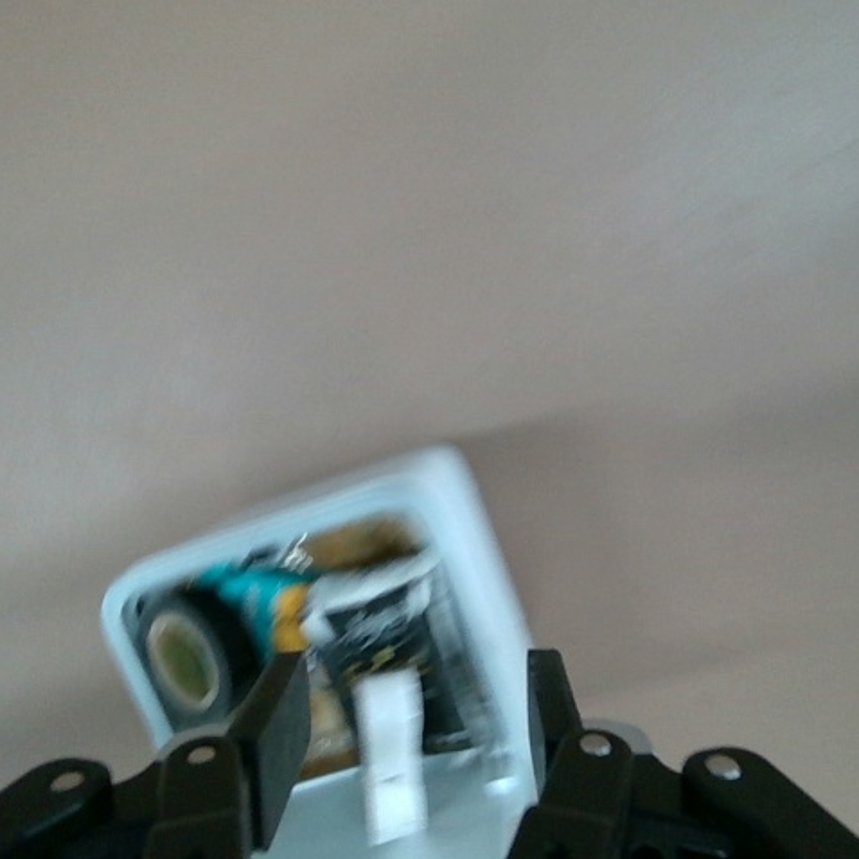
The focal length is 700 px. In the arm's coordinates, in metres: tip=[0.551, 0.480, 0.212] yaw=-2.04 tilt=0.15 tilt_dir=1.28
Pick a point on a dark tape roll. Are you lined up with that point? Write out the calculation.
Dark tape roll: at (200, 656)
Spot straight below the gripper: (471, 548)
Offset right in the picture ≈ -0.108 m
Offset up in the picture ≈ -0.044 m
Picture right, in the arm's axes = (cos(yaw), sin(yaw)) = (cos(-2.04), sin(-2.04)) = (-0.452, -0.892)
Picture up, in the arm's axes = (-sin(yaw), cos(yaw)) = (0.892, -0.452)
Move = offset right * picture right + offset up * picture up = -0.108 * (-0.452, -0.892) + (-0.044) * (0.892, -0.452) = (0.010, 0.116) m
Target = tip + move = (0.551, 0.480) + (0.010, 0.116) = (0.561, 0.596) m
Length of the move = sqrt(0.010^2 + 0.116^2) = 0.116 m
Lined up (within 0.02 m)? 0.116 >= 0.02, so no
